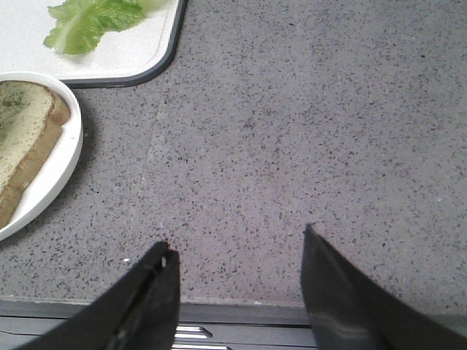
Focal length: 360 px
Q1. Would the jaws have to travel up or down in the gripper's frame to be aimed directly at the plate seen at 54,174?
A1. down

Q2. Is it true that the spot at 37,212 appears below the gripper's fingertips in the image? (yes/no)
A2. No.

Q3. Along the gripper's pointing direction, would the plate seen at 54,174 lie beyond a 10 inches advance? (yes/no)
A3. No.

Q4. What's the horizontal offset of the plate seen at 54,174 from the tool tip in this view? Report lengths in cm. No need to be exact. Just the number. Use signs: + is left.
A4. 15

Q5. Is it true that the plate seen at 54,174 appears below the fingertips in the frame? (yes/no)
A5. No.

